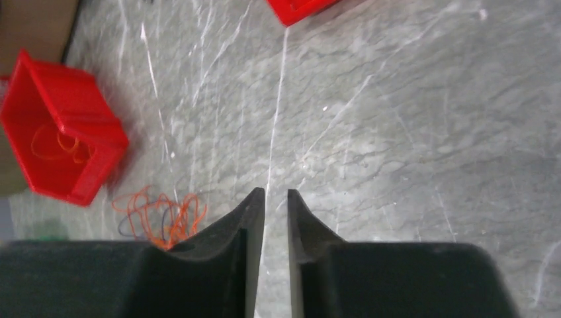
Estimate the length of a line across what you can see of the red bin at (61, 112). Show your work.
Physical span: about 17.6 cm
Edge pixels: (40, 193), (83, 71)
Span in pixels = sqrt((83 - 40)^2 + (193 - 71)^2) = 129 px
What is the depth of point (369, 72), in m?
0.235
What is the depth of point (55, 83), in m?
0.361
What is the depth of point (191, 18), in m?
0.326
